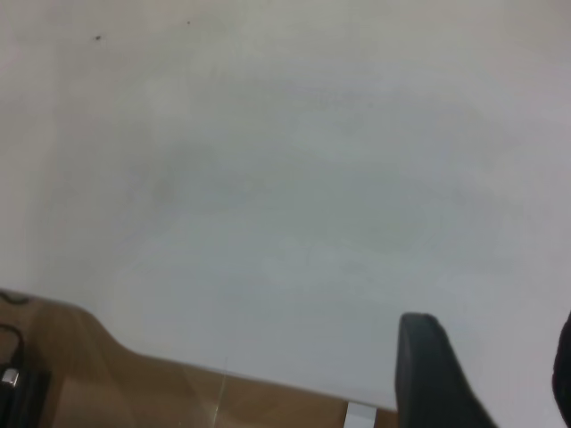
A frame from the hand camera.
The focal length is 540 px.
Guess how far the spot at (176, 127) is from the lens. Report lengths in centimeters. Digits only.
47.9
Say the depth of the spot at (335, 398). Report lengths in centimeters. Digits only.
40.1
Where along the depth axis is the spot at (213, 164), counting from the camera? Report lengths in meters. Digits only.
0.466
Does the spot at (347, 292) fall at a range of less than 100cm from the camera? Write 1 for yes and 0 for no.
1
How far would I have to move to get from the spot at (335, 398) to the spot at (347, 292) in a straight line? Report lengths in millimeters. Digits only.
79
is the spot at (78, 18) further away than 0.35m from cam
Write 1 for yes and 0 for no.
1
